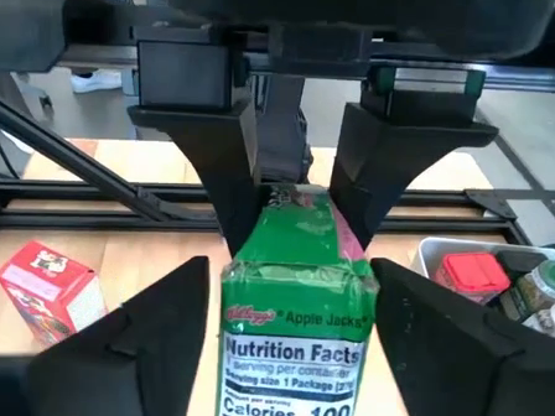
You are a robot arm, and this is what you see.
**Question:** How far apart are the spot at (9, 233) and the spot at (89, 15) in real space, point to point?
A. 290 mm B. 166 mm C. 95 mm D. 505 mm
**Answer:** D

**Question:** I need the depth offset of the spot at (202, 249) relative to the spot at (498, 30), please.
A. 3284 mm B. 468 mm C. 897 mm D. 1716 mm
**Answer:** B

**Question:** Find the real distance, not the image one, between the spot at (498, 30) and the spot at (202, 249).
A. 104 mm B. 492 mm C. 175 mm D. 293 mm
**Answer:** B

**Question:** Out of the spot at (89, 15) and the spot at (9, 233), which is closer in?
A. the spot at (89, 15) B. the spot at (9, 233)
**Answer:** A

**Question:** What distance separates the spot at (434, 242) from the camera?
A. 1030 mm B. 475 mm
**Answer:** B

